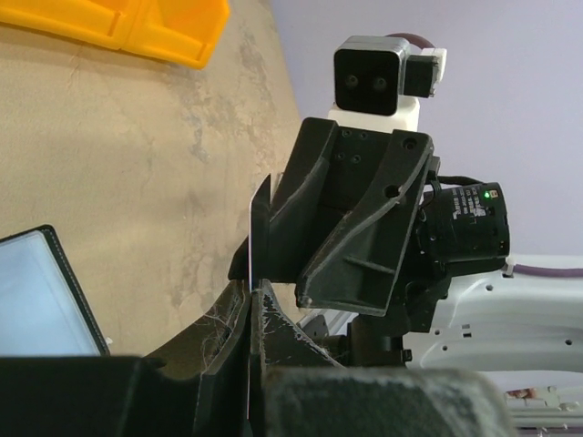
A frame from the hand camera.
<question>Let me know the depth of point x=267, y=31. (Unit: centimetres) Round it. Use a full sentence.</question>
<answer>The estimated depth of point x=267, y=31 from the camera is 70cm.</answer>
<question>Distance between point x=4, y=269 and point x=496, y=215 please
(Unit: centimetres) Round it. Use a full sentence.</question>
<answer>A straight line from point x=4, y=269 to point x=496, y=215 would be 31cm long.</answer>
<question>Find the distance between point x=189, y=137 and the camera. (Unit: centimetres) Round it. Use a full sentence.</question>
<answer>Looking through the camera, point x=189, y=137 is about 42cm away.</answer>
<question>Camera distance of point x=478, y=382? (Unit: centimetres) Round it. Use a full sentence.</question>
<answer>In camera coordinates, point x=478, y=382 has a depth of 3cm.</answer>
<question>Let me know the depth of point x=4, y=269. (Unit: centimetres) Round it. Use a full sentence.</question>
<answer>The estimated depth of point x=4, y=269 from the camera is 22cm.</answer>
